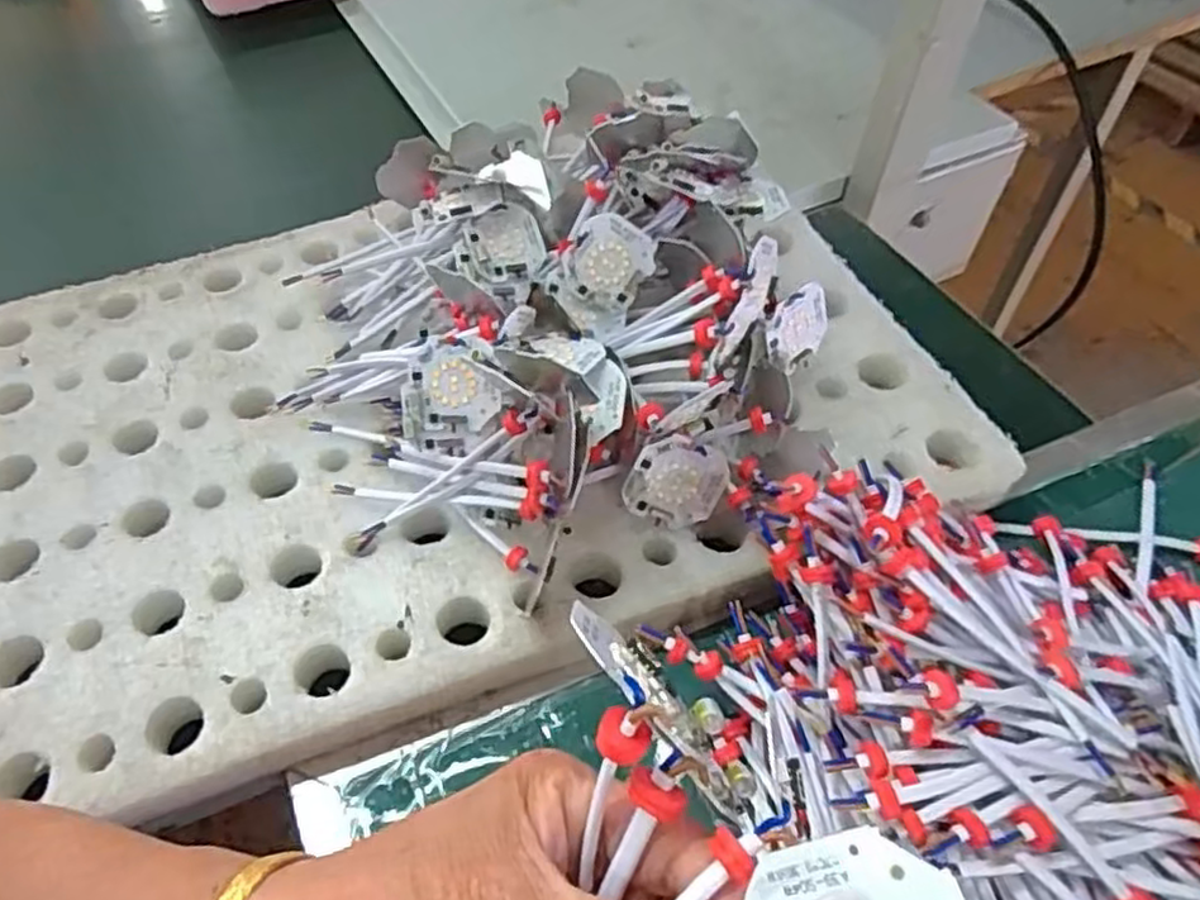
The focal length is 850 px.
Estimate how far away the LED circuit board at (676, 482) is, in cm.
43.0
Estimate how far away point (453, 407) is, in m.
0.422
